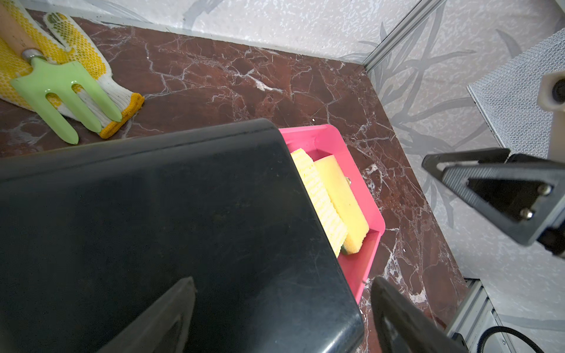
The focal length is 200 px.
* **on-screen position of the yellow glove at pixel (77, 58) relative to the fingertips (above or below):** above
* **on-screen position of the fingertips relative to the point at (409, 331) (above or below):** above
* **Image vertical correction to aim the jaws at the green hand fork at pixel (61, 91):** up
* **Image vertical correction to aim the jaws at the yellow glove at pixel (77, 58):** up
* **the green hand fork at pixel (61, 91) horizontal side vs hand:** left
